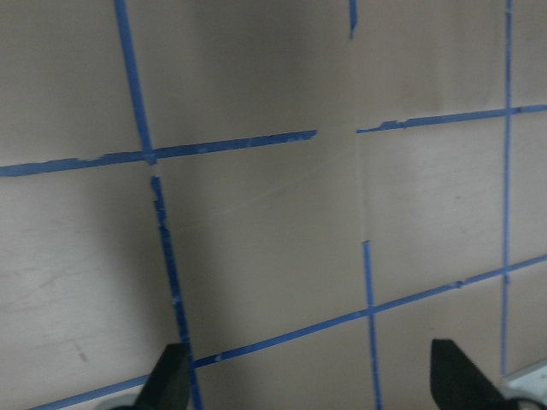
Query: Let me know the depth of the point at column 76, row 149.
Result: Somewhere near 369 millimetres.
Query: Let me know the depth of the point at column 461, row 254.
Result: Somewhere near 573 millimetres.
Query: Let me know the depth of the point at column 110, row 246.
Result: Somewhere near 396 millimetres.
Query: Let me know the depth of the point at column 118, row 123.
Result: Somewhere near 378 millimetres.
Query: Let me know the depth of the point at column 145, row 228.
Result: Somewhere near 405 millimetres.
